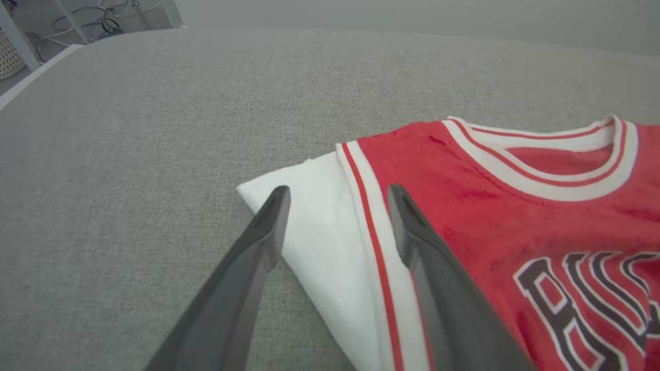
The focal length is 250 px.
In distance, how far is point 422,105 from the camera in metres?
0.207

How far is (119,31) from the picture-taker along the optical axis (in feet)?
3.179

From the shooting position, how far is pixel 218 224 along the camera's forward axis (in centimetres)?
14.5

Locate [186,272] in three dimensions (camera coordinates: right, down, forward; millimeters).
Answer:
(-75, 51, 131)

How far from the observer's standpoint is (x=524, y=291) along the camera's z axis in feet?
0.400

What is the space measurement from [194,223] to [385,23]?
0.523 meters

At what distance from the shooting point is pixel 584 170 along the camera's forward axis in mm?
164

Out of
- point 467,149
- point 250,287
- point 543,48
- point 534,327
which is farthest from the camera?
point 543,48

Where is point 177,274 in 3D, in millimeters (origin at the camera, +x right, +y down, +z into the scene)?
(-80, 52, 131)

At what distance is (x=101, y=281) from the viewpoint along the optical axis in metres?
0.127

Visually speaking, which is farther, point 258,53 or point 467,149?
point 258,53

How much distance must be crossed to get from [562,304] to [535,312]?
0.016 m

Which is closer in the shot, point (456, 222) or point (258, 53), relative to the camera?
point (456, 222)

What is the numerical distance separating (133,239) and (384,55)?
10.19 inches

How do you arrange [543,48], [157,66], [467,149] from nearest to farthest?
[467,149], [157,66], [543,48]

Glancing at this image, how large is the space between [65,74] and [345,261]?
1.102ft

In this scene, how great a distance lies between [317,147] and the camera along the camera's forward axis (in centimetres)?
17.8

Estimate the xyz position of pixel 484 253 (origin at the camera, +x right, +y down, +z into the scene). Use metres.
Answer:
(0.081, 0.040, 0.129)

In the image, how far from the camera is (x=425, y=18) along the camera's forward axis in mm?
487

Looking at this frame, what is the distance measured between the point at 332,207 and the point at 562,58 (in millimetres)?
334

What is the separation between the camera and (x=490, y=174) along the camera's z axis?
15.8 cm

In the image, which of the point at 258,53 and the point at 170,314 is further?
the point at 258,53

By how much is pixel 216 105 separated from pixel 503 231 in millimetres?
217
